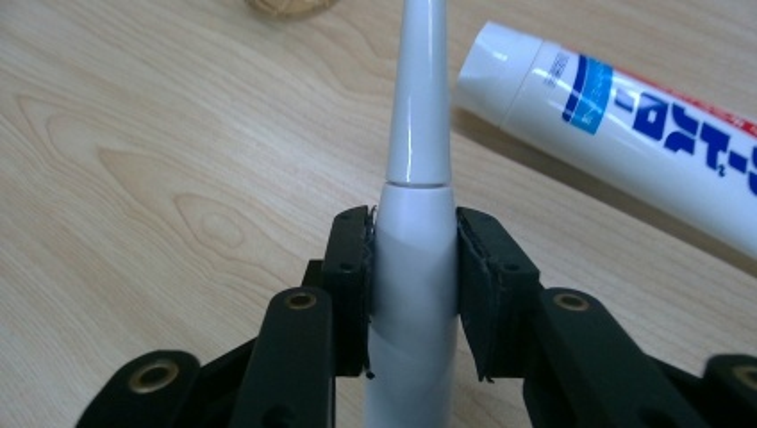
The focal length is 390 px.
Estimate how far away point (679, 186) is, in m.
0.15
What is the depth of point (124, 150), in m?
0.21
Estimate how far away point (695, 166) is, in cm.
14.4
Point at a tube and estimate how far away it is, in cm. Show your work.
Pixel: (657, 143)
Opposite edges: (600, 179), (649, 82)
Size in pixels = sqrt((649 - 600)^2 + (179 - 82)^2) = 109 px
True size: about 4.1 cm
Distance from the camera = focal length * true size / size in pixels = 390 * 4.1 / 109 = 14.7 cm
